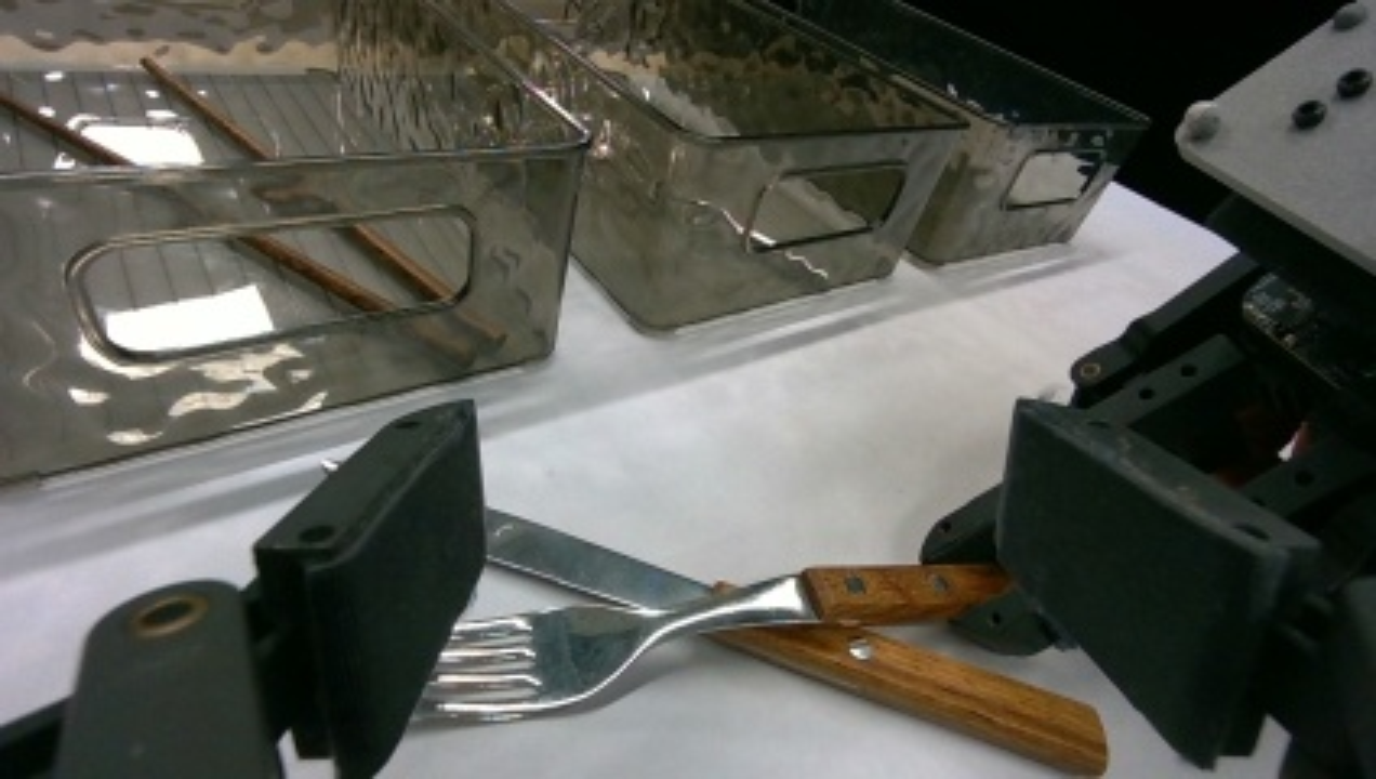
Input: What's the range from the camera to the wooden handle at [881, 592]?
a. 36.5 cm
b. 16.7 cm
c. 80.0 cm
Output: b
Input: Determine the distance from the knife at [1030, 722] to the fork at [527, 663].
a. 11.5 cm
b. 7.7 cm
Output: a
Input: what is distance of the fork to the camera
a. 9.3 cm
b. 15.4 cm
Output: b
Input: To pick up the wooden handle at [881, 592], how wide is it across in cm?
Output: 1.3 cm
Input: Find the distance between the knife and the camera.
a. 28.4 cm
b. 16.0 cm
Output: b
